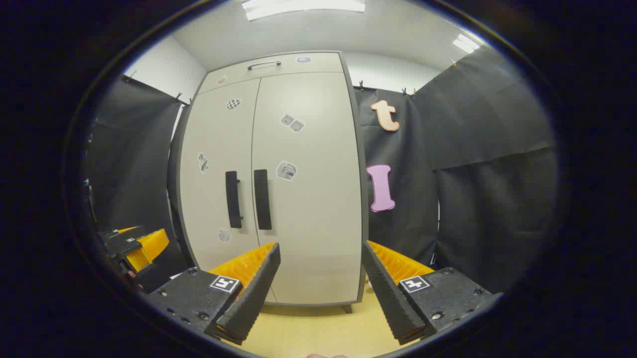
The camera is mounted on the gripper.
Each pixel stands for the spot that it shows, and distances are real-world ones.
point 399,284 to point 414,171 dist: 1.044 metres
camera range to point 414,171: 0.923 metres
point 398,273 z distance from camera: 0.086 metres
